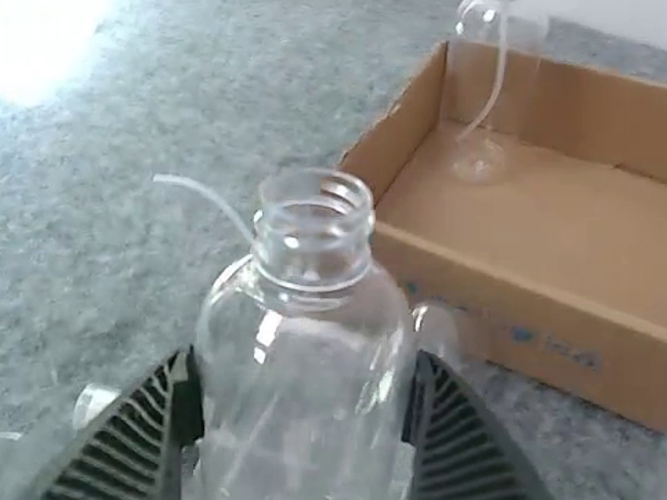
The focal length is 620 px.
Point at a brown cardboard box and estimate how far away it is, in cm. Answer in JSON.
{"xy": [594, 260], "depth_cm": 34.2}
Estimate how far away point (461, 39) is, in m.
0.351
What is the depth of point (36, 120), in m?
0.426
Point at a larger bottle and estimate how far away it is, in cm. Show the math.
Location: (305, 336)
Opposite edges: (202, 372), (410, 372)
Apparent span = 410 - 202 = 208 px
Actual span: about 4.3 cm
Distance from the camera = focal length * actual span / apparent span = 620 * 4.3 / 208 = 12.8 cm
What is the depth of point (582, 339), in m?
0.259
